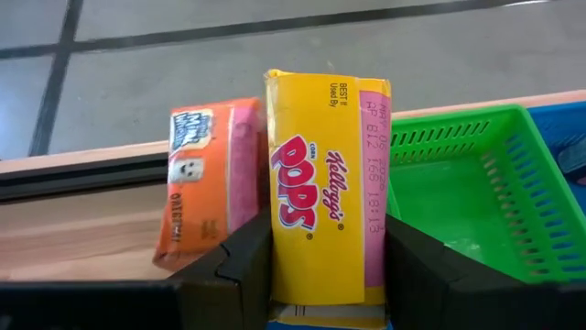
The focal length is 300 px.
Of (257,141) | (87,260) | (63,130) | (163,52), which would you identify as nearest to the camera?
(257,141)

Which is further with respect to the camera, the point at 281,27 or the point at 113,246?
the point at 281,27

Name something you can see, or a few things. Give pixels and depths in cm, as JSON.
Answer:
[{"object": "flat cardboard yellow box", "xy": [325, 183], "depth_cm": 8.0}, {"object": "green bin", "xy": [458, 197], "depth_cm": 24.0}, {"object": "orange box", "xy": [211, 174], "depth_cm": 11.4}]

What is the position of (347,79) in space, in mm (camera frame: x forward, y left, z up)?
(82, -14, 25)

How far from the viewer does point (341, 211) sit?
0.260 feet

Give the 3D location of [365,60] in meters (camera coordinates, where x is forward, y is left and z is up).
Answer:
(1.355, -0.321, 0.488)

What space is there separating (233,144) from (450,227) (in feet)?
0.64

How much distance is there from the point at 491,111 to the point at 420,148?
5.3 centimetres

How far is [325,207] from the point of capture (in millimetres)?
79

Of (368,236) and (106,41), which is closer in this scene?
(368,236)

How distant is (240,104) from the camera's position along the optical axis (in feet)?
0.42

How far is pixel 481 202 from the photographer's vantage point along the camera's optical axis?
238mm

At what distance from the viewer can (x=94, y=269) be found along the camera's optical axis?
22.3cm

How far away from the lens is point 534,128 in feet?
0.65

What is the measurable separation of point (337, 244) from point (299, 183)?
0.062 ft

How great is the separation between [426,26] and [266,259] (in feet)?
5.48

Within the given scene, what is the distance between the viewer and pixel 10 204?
0.24 meters

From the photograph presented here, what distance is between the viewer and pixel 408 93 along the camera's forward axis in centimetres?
127.4
